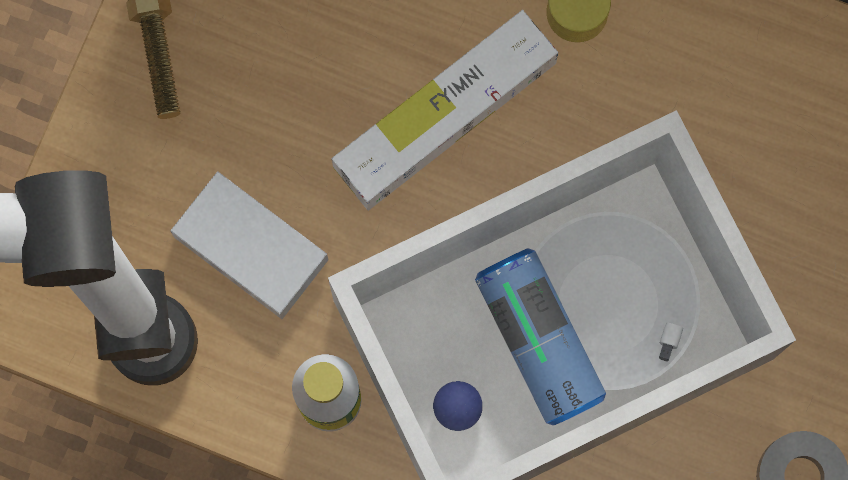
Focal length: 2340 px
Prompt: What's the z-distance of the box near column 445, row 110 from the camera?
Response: 190 centimeters

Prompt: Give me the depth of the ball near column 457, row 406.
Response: 186 centimeters

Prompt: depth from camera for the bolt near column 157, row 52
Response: 193 centimeters

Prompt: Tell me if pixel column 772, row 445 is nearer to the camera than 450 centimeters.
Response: yes

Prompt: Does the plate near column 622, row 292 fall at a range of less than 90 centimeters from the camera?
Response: no

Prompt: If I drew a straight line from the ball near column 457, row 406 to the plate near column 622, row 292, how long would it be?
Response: 17 centimeters

